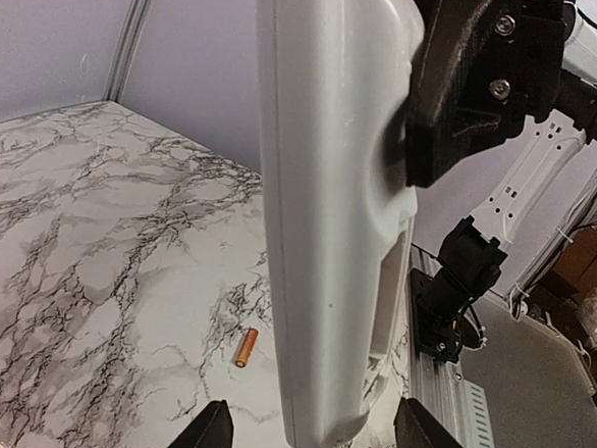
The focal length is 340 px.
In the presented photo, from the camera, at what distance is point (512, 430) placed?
0.323m

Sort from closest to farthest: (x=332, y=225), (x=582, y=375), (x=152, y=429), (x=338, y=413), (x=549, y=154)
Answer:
(x=332, y=225) → (x=338, y=413) → (x=152, y=429) → (x=549, y=154) → (x=582, y=375)

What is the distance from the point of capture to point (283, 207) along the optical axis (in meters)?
0.058

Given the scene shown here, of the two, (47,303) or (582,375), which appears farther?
(582,375)

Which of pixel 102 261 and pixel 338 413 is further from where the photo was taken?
pixel 102 261

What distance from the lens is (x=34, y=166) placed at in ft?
1.197

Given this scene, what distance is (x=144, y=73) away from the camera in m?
0.676

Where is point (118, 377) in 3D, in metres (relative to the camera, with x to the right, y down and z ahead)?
(-0.137, 0.113, 0.218)

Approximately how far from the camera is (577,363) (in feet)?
1.829

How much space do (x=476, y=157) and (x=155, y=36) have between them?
2.331 ft

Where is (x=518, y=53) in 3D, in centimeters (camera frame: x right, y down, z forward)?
(7.5, -6.0, 9.3)

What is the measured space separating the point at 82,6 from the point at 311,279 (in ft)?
2.355

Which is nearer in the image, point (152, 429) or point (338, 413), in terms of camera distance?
point (338, 413)

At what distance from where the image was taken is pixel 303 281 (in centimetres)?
6.2

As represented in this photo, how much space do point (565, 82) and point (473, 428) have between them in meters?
0.435

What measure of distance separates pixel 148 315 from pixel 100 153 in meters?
0.316

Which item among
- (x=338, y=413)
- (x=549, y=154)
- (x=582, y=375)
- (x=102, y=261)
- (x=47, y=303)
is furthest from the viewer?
(x=582, y=375)

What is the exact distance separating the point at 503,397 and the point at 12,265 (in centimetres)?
59.8

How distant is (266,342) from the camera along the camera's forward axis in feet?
1.033

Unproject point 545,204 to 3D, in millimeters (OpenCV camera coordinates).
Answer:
(499, -45, 573)

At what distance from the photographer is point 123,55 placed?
2.125 feet

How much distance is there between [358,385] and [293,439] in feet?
0.098

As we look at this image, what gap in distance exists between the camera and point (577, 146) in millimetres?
324
